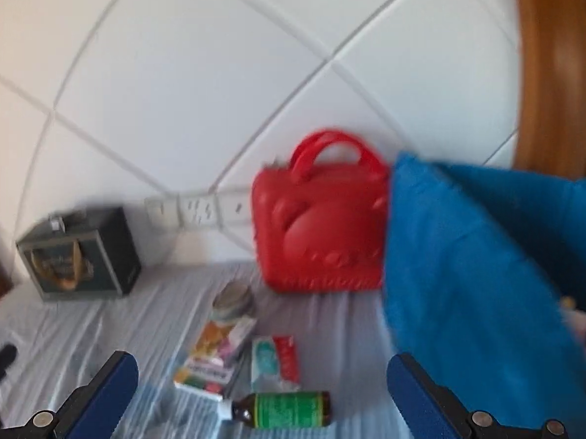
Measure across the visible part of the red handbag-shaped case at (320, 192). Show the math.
Physical size: about 29.0 cm
Edges: (320, 131), (320, 291)
Apparent size = 291 - 131 = 160 px
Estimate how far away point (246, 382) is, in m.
0.44
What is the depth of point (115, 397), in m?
0.09
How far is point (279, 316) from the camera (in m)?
0.55
